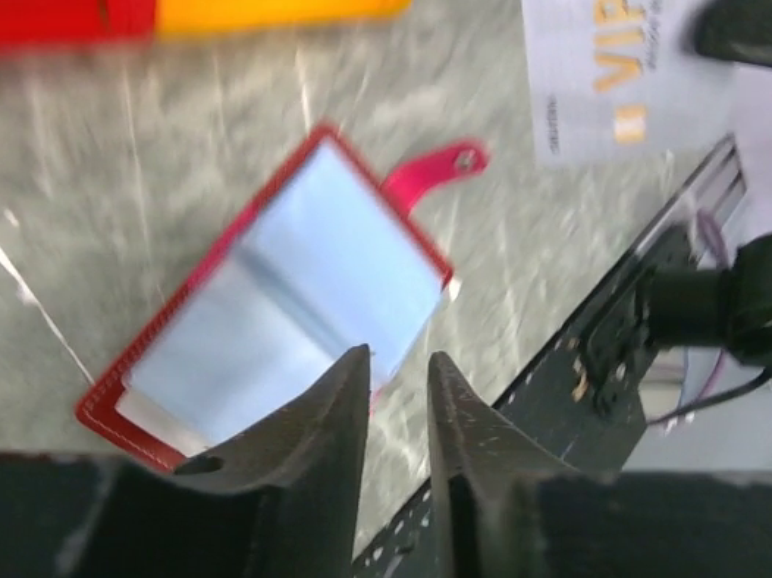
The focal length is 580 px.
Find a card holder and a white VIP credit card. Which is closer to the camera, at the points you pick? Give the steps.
Card holder: pixel (323, 269), depth ≈ 24.9 cm
White VIP credit card: pixel (623, 88), depth ≈ 15.6 cm
Depths: 15.6 < 24.9
Answer: white VIP credit card
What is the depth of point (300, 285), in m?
0.241
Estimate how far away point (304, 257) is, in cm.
24.2
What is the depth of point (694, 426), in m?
0.527
